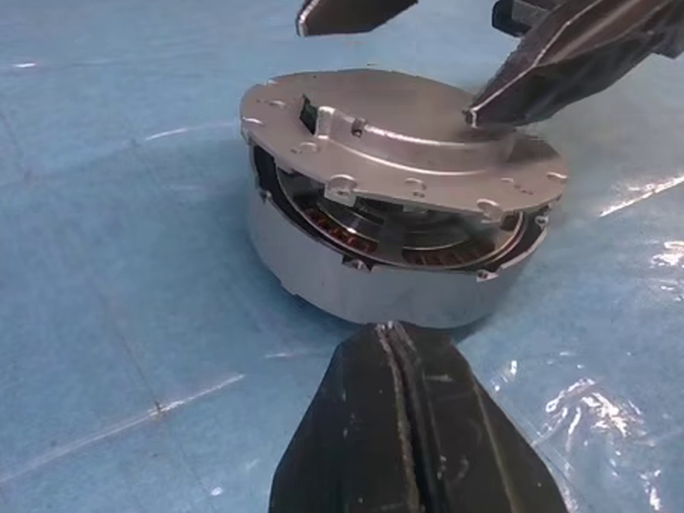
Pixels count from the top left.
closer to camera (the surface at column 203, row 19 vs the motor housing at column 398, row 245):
The motor housing at column 398, row 245.
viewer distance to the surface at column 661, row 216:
10.2 inches.
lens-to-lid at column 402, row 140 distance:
5.9 inches.
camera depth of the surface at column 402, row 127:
6.1 inches.
